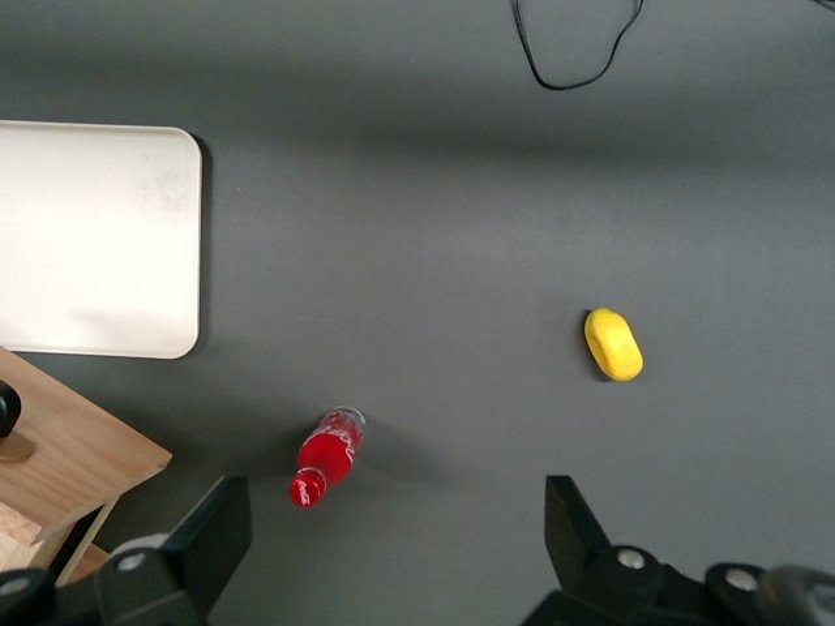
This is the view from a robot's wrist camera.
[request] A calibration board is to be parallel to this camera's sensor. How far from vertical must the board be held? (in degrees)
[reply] 86
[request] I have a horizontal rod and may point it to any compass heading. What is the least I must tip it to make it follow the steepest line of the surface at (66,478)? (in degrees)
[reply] 88
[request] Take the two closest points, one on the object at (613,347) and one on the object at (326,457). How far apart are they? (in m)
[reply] 0.268
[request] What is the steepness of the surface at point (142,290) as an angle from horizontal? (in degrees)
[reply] 0
